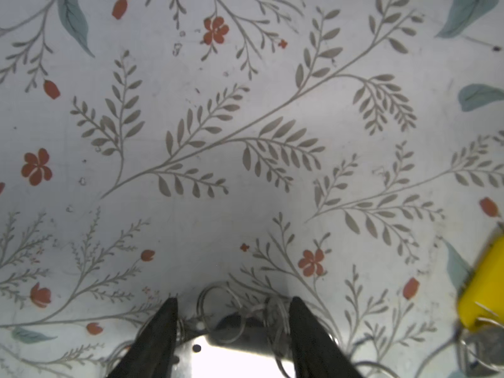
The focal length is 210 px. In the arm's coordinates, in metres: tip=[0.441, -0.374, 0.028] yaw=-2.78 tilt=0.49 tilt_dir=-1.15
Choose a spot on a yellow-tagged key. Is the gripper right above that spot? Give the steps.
Yellow-tagged key: pixel (482, 294)
Spot straight below the gripper: (230, 300)
Offset right in the picture ≈ 0.114 m
Offset up in the picture ≈ 0.006 m
Picture right, in the arm's axes = (cos(yaw), sin(yaw)) = (cos(-2.78), sin(-2.78)) = (-0.935, -0.354)
Picture up, in the arm's axes = (-sin(yaw), cos(yaw)) = (0.354, -0.935)
Move = offset right * picture right + offset up * picture up = 0.114 * (-0.935, -0.354) + 0.006 * (0.354, -0.935) = (-0.104, -0.046) m
New position = tip + move = (0.441, -0.374) + (-0.104, -0.046) = (0.337, -0.420) m
Length of the move = sqrt((-0.104)^2 + (-0.046)^2) = 0.114 m
Lined up (within 0.02 m)? 0.114 >= 0.02, so no
